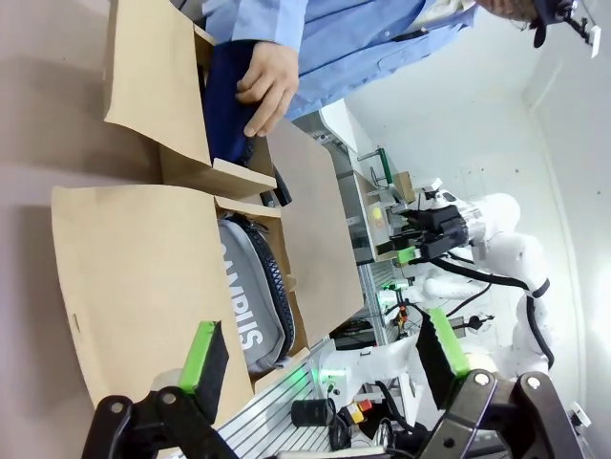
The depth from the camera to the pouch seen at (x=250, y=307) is 45 centimetres.
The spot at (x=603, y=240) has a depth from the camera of 214 centimetres.
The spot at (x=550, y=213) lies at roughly 273 centimetres from the camera.
